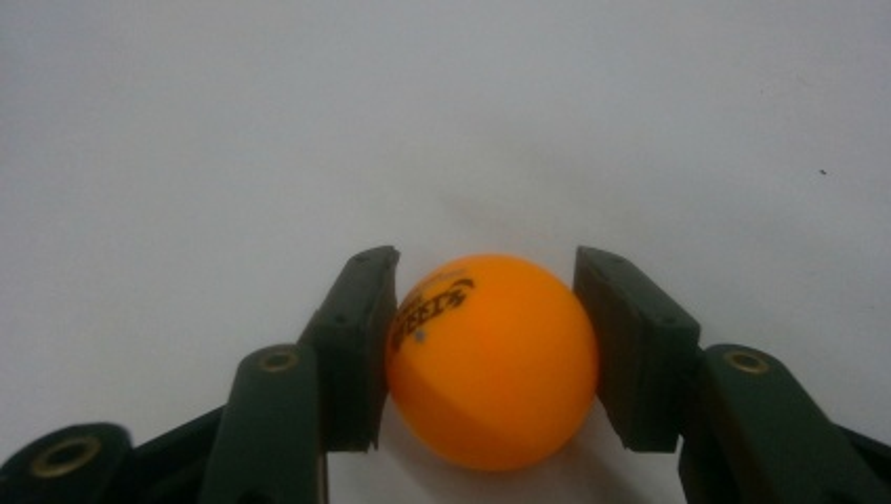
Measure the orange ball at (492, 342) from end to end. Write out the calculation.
True size ≈ 3.6 cm
Opposite edges: (492, 255), (492, 469)
Apparent size = 469 - 255 = 214 px
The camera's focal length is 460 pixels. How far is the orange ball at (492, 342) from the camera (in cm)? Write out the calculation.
Depth = focal length * true size / apparent size = 460 * 3.6 / 214 = 7.7 cm
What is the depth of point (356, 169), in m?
0.15
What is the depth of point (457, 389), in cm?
7.1
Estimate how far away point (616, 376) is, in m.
0.08
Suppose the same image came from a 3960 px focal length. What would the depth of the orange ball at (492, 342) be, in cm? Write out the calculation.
Depth = focal length * true size / apparent size = 3960 * 3.6 / 214 = 66.6 cm
